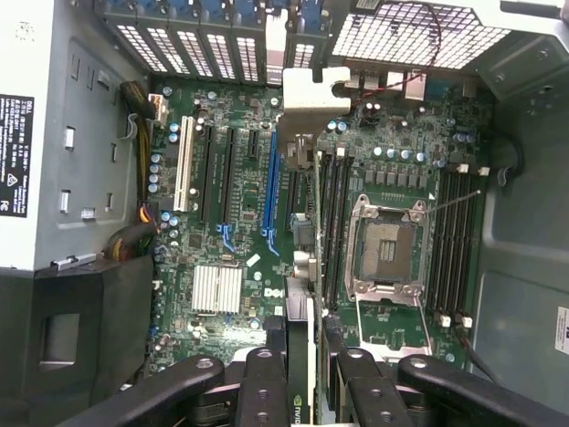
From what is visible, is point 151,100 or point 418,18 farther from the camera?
point 151,100

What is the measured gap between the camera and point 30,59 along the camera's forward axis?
190mm

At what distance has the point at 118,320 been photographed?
24.9 centimetres

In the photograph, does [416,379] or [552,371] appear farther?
[552,371]

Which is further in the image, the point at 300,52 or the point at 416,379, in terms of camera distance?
the point at 300,52

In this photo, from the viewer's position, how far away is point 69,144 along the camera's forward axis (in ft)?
0.709

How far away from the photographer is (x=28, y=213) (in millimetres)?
191

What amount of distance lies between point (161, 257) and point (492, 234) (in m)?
0.312

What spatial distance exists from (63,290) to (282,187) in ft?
0.641

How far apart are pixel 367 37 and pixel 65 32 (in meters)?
0.198

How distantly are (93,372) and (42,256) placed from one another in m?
0.079

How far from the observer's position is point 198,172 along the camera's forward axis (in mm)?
335

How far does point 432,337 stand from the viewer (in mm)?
347

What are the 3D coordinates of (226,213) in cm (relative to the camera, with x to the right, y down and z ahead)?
(-5.4, 0.0, 33.7)

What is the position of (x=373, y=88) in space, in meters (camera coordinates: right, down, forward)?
(0.080, -0.113, 0.326)

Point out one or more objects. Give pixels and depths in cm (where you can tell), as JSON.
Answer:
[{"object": "gpu", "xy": [304, 266]}, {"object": "motherboard", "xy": [222, 231], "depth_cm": 33.5}]

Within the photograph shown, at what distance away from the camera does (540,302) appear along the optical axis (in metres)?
0.267

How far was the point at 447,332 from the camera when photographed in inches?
13.65
